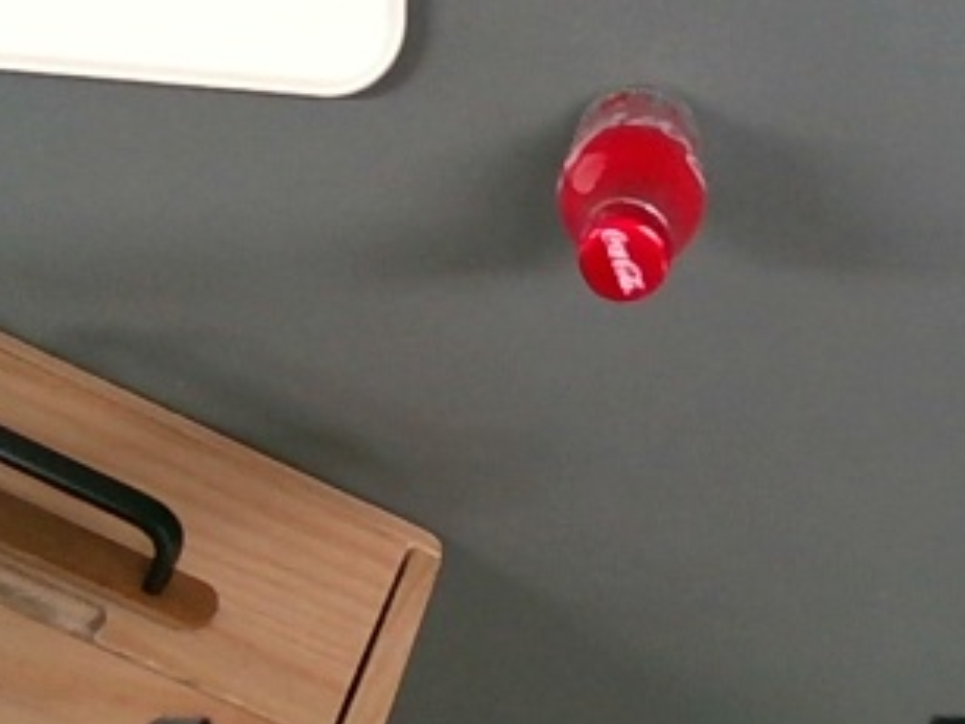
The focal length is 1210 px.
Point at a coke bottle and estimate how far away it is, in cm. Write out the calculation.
Pixel: (631, 186)
Edges: (559, 194), (703, 194)
Span in the image = 703 - 559 = 144 px
Physical span ≈ 4.9 cm
Distance from the camera = focal length × physical span / span in the image = 1210 × 4.9 / 144 = 41.2 cm
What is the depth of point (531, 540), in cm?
58.9
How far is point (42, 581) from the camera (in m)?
0.427
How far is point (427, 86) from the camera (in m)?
0.516
